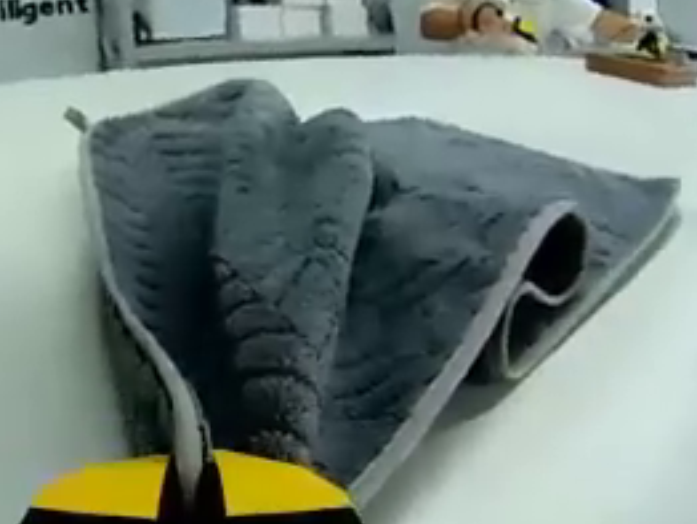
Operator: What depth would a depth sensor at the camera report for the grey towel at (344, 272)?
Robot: Somewhere near 197 mm.
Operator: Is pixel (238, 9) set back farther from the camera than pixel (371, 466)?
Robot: Yes.
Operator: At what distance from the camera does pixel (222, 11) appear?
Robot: The depth is 2329 mm.
